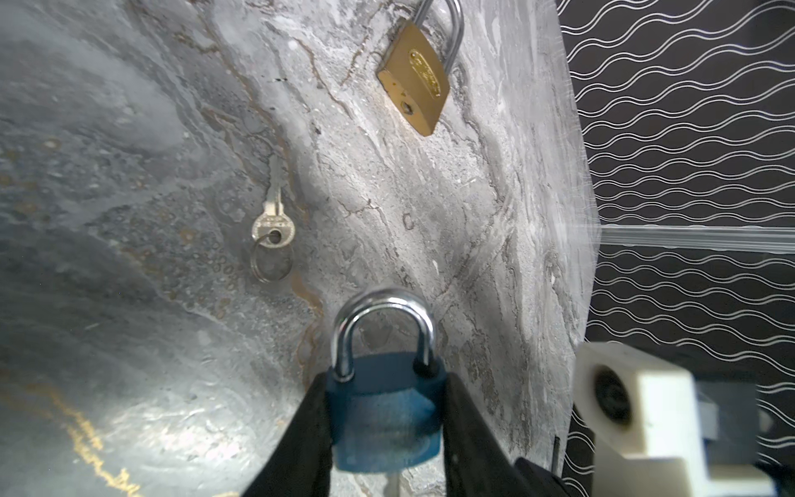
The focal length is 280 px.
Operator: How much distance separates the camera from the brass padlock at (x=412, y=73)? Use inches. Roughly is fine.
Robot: About 7 inches.
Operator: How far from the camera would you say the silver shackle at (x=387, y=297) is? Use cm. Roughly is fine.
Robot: 8 centimetres from the camera.
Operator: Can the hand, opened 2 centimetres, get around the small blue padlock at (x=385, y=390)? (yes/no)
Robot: No.
